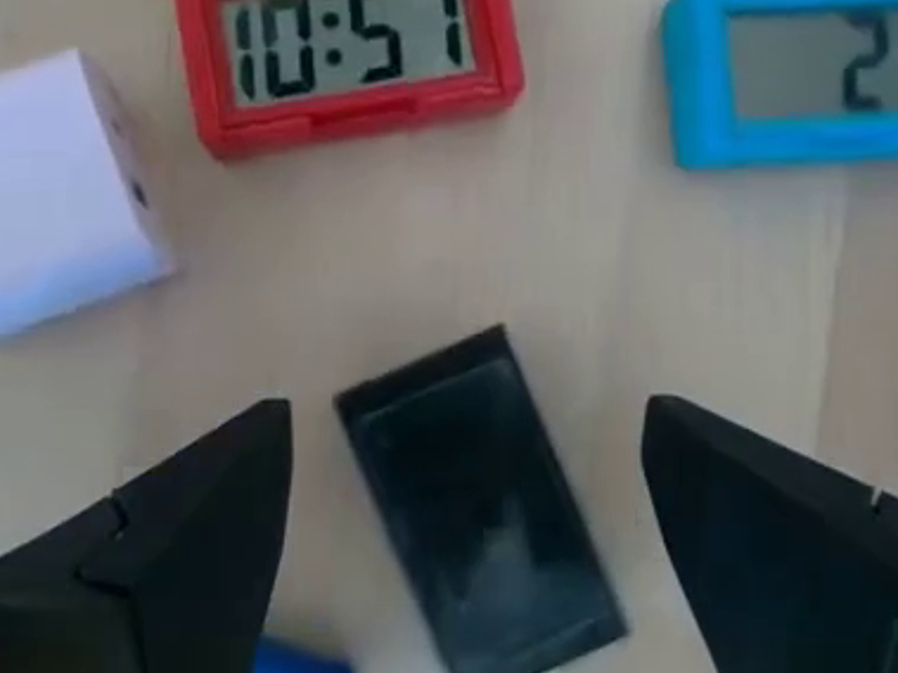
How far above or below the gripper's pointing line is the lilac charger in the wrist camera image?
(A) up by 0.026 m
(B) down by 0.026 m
(A) up by 0.026 m
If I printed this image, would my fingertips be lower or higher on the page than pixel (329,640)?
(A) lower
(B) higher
(B) higher
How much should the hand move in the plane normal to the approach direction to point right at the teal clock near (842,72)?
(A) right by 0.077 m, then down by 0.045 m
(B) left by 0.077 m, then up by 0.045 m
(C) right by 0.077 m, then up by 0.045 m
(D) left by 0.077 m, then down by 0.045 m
(C) right by 0.077 m, then up by 0.045 m
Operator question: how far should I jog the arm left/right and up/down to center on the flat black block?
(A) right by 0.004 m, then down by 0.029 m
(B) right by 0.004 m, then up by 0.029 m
(A) right by 0.004 m, then down by 0.029 m
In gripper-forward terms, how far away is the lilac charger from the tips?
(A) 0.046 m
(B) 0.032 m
(B) 0.032 m
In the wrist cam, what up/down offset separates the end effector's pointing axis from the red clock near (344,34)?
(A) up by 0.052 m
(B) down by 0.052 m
(A) up by 0.052 m
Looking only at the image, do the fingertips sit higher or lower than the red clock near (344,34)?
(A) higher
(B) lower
(B) lower
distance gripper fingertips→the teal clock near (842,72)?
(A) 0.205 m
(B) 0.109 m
(B) 0.109 m
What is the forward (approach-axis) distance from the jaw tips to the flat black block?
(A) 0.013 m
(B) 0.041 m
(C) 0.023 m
(C) 0.023 m
